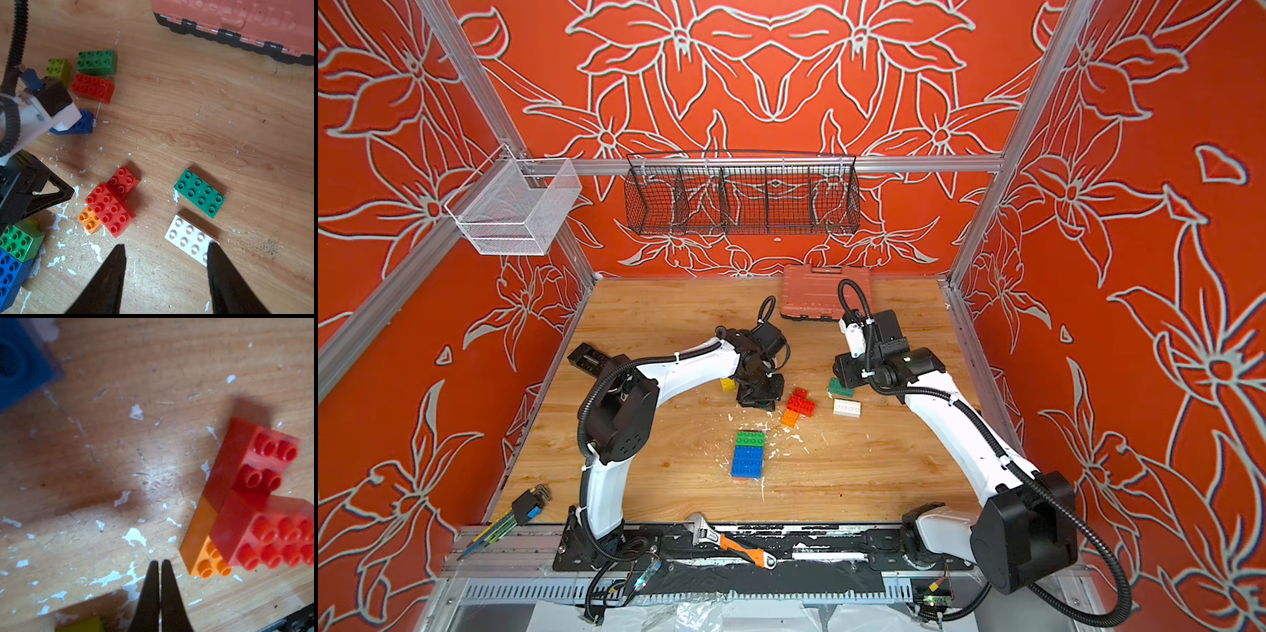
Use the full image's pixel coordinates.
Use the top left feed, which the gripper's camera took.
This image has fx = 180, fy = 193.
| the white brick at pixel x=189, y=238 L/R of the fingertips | Right |
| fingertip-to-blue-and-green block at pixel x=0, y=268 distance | 28.3 centimetres |
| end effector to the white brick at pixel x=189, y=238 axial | 9.6 centimetres |
